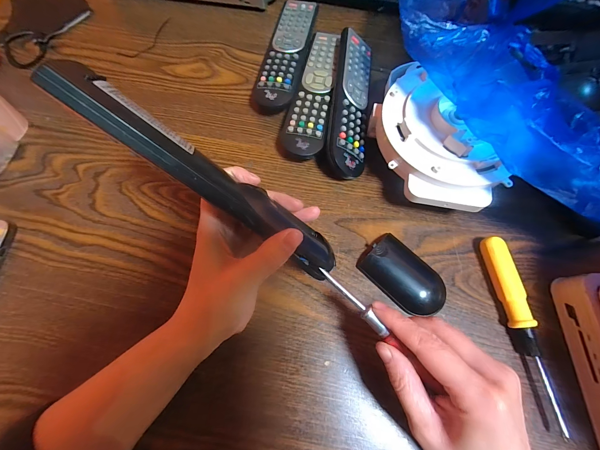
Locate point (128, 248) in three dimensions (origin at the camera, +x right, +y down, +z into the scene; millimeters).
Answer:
(-175, 24, 277)

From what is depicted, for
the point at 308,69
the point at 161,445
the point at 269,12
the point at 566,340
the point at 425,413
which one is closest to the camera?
the point at 425,413

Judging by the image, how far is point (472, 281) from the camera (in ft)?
0.856

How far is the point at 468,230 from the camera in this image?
0.914 ft

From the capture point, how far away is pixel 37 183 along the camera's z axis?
30.2cm

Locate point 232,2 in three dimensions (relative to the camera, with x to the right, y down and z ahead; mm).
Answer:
(-96, -317, 387)

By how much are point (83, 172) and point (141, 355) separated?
0.765 feet

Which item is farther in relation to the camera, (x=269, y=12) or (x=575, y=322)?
(x=269, y=12)

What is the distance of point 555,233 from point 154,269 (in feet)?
1.327

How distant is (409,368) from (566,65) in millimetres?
390

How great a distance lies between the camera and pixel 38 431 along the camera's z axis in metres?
0.173

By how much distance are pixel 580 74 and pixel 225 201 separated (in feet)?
1.387

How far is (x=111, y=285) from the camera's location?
26.3 centimetres

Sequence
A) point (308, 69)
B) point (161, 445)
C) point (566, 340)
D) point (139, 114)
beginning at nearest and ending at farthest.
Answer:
point (139, 114) → point (161, 445) → point (566, 340) → point (308, 69)

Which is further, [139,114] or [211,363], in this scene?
[211,363]

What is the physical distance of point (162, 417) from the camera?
223 mm

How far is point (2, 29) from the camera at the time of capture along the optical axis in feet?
1.211

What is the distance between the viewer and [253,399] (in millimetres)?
227

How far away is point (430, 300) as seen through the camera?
0.252 m

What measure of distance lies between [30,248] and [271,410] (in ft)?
0.941

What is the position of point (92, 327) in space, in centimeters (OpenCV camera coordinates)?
(-19.0, 9.4, 24.9)

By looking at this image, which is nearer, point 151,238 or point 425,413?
point 425,413

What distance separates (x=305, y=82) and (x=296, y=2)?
0.501ft
